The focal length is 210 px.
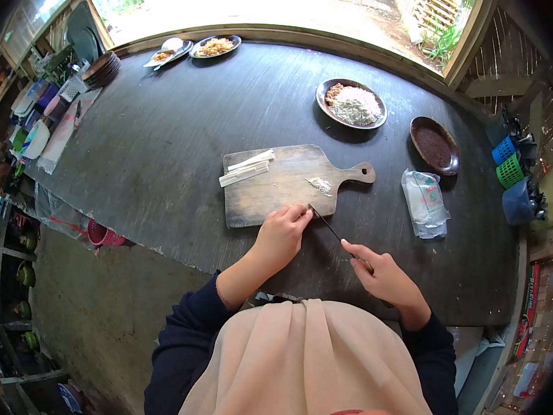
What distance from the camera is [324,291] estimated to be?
367 mm

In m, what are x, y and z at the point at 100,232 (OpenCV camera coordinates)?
(-1.275, 0.170, 1.136)

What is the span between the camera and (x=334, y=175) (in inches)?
16.63

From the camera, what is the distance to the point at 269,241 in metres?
0.327

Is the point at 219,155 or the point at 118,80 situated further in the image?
the point at 118,80

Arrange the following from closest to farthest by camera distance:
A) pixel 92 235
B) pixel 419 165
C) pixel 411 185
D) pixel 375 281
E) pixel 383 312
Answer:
pixel 375 281, pixel 383 312, pixel 411 185, pixel 419 165, pixel 92 235

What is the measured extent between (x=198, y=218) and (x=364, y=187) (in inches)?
13.96

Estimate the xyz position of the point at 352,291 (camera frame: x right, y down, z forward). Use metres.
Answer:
(0.145, 0.156, 0.362)

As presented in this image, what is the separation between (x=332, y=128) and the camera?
47.4 centimetres

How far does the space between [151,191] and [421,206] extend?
0.611 metres

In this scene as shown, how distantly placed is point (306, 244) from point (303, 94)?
39.4cm

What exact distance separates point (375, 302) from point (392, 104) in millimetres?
540

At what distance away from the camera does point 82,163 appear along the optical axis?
472 millimetres

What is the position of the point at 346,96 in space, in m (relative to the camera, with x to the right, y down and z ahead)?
(0.182, -0.283, 0.466)

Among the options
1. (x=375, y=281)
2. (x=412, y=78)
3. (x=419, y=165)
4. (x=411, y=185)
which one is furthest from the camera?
(x=412, y=78)

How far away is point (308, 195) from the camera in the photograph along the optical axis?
41.0cm

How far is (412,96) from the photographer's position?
20.95 inches

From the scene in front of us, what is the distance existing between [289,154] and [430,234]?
0.373 metres

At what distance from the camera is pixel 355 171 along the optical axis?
42.6cm

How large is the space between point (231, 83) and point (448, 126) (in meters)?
0.726

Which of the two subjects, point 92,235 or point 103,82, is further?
point 92,235

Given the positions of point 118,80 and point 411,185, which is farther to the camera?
point 118,80

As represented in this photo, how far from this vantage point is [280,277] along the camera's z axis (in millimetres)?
374
